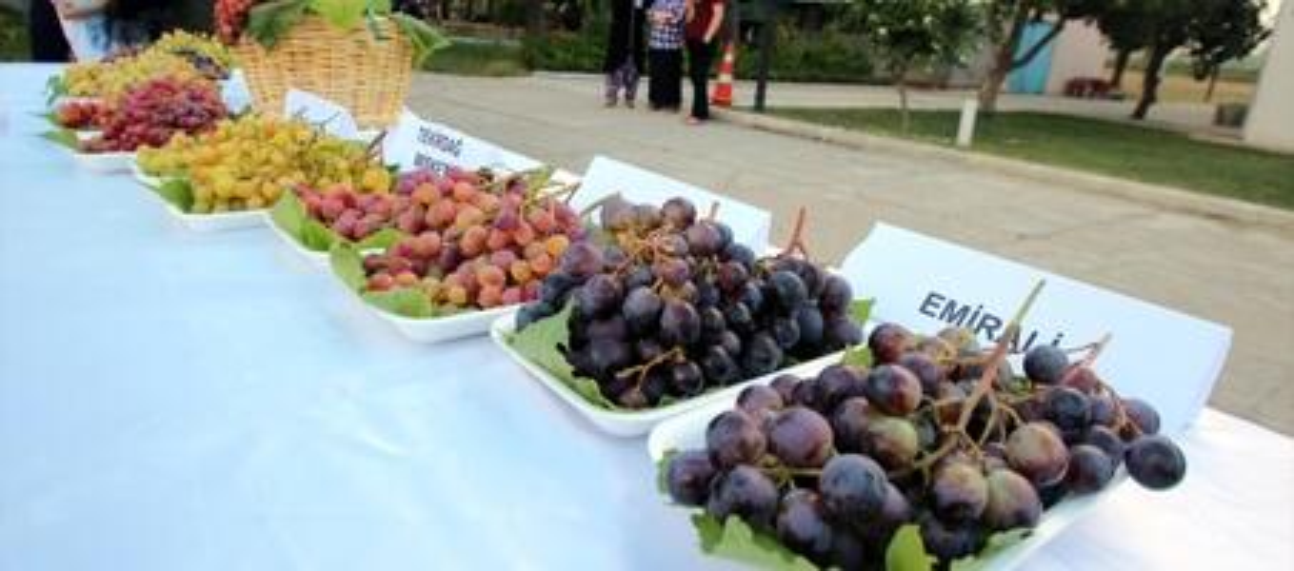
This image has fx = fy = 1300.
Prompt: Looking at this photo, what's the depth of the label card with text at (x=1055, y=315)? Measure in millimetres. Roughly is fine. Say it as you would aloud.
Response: Nine hundred eighty-one millimetres

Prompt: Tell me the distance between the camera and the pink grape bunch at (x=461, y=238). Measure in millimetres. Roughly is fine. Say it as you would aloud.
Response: One thousand sixty-eight millimetres

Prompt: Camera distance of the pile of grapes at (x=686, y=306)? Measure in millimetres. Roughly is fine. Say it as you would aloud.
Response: Eight hundred fifty-four millimetres

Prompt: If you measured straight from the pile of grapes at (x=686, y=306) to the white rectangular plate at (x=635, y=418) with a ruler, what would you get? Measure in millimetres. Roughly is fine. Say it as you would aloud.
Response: Eighty-three millimetres

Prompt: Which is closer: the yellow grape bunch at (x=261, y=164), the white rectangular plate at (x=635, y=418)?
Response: The white rectangular plate

